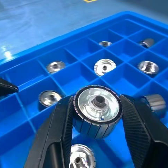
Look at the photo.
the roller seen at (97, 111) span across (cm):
3
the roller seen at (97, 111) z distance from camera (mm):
89
